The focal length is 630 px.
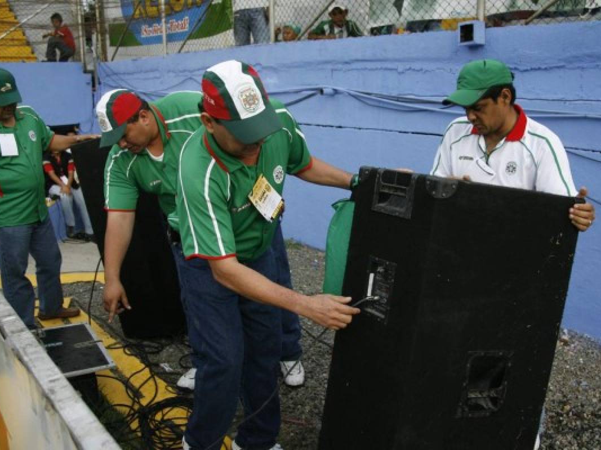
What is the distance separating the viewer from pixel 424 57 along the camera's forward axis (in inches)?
212

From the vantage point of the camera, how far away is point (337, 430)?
2431mm

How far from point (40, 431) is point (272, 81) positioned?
5930 millimetres

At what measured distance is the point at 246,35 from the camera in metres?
7.81

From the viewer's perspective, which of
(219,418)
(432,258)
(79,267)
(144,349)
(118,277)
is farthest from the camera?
(79,267)

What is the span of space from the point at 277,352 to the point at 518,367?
3.71 feet

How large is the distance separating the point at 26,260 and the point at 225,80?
315 centimetres

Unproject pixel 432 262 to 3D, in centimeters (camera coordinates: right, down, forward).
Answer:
(42, 12, 198)

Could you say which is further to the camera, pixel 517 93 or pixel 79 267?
pixel 79 267

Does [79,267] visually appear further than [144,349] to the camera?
Yes

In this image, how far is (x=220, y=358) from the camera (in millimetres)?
2634

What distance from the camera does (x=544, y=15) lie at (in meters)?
4.63

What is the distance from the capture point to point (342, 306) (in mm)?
2199

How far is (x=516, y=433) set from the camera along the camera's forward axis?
2333 millimetres

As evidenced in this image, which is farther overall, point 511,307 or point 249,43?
point 249,43

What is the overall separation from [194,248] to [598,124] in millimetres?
3156

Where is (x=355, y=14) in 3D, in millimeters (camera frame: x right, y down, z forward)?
(558, -2126, 6322)

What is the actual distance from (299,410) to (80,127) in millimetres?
9348

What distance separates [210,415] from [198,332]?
372 millimetres

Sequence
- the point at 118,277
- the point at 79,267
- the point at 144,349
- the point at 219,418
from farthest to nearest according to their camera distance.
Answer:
the point at 79,267, the point at 144,349, the point at 118,277, the point at 219,418

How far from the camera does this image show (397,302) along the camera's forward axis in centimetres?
210

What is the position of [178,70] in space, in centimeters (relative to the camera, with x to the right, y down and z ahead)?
(-173, -219, 887)

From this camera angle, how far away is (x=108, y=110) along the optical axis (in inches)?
127
